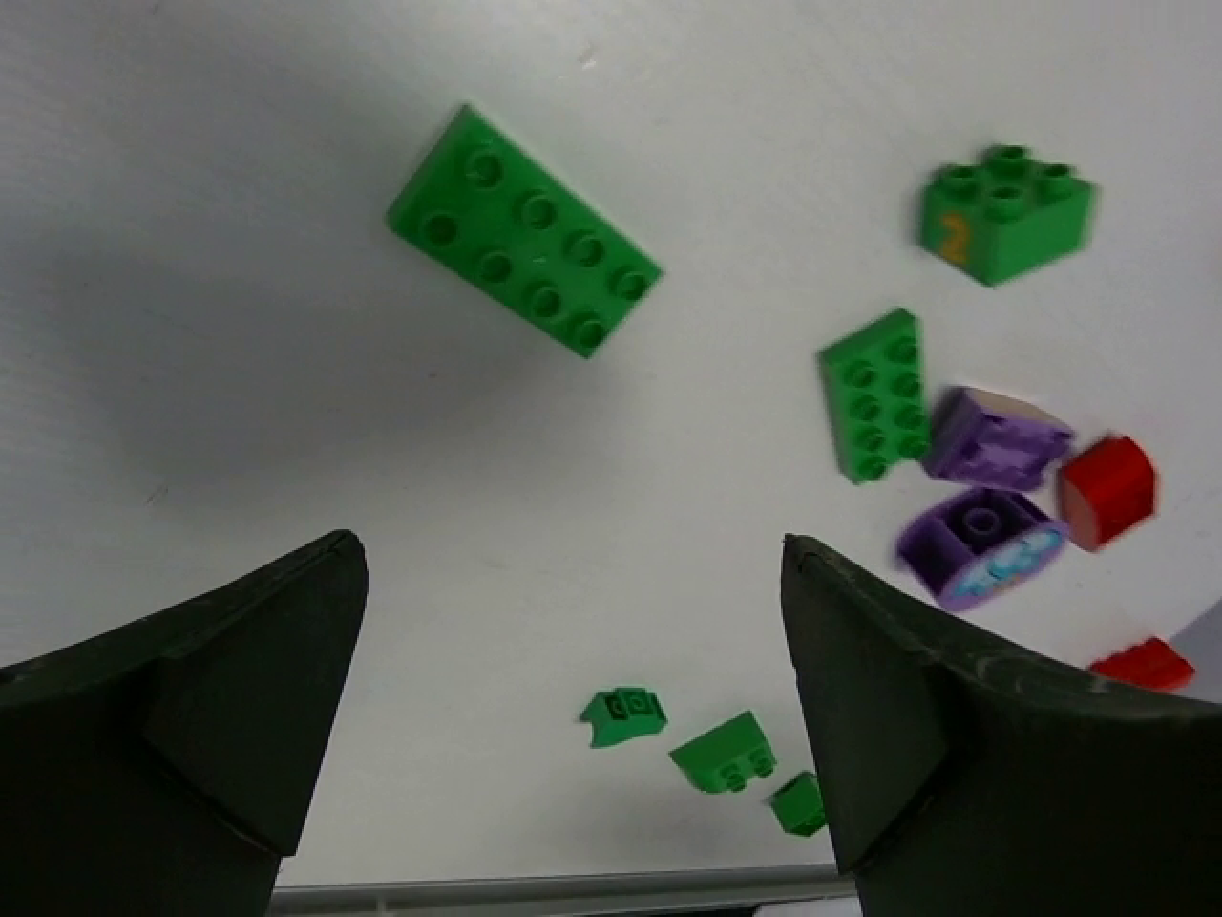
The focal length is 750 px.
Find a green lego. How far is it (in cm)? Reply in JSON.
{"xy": [478, 209], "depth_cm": 16.9}
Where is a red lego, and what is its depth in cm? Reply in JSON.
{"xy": [1110, 486], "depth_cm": 33.2}
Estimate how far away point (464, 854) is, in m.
0.380
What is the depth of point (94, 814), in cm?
7.0
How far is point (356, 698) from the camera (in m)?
0.275
